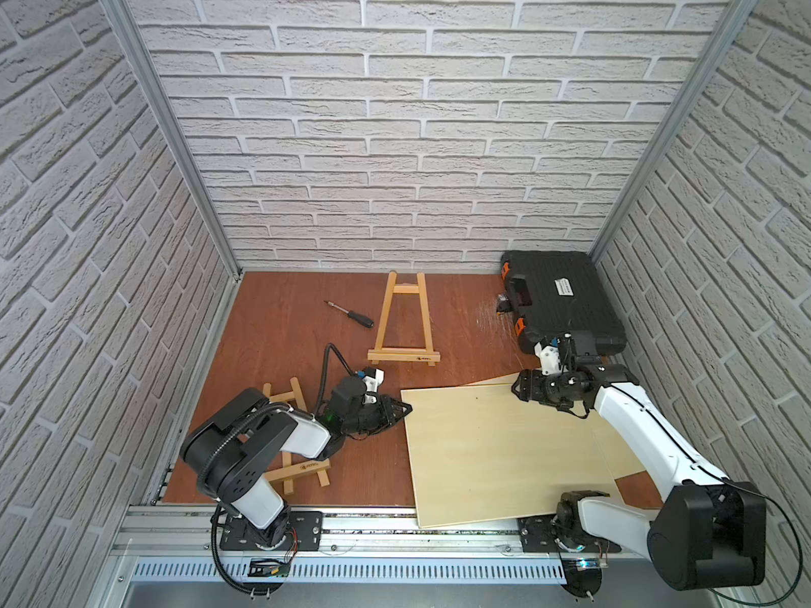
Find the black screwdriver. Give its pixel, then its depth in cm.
(364, 320), 109.0 cm
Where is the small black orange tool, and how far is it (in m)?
(504, 305), 1.131 m
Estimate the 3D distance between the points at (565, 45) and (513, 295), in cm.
62.1
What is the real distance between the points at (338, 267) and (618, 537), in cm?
100.8
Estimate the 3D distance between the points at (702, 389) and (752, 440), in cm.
13.5
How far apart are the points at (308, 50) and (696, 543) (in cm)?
101.5
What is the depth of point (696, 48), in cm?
77.2
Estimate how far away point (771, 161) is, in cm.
65.2
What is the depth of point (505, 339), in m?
1.069
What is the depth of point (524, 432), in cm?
86.3
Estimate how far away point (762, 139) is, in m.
0.665
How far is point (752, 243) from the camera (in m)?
0.681
